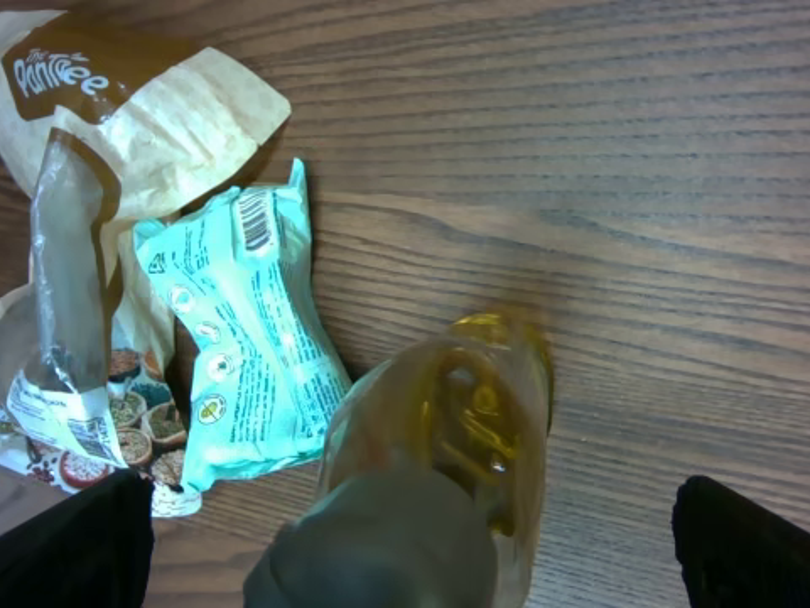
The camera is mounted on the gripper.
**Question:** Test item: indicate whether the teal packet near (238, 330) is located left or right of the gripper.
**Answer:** left

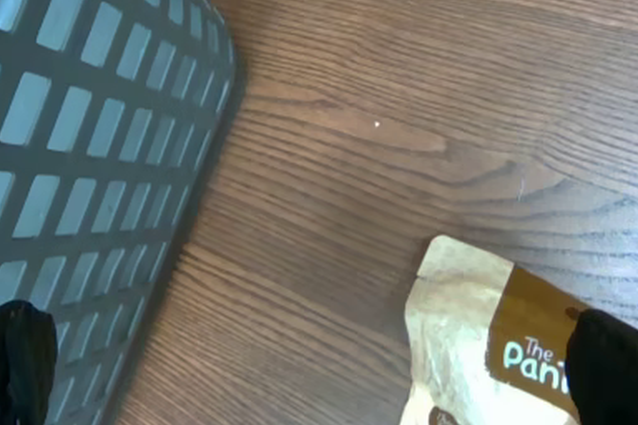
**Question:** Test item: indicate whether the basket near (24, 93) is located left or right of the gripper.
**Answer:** left

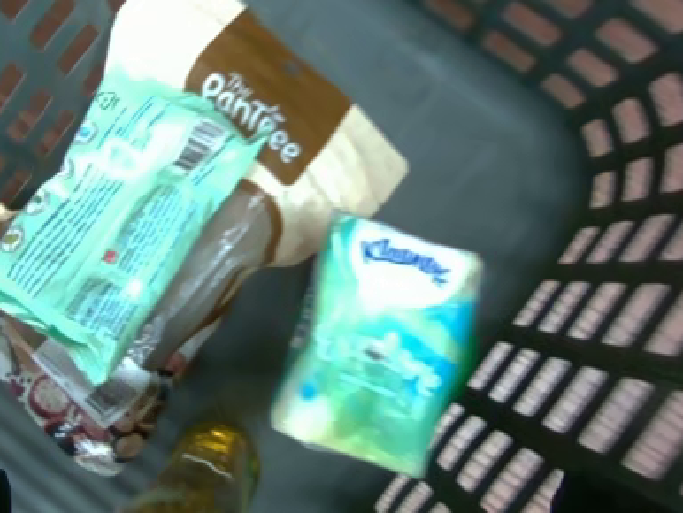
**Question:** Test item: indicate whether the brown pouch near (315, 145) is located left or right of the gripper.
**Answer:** right

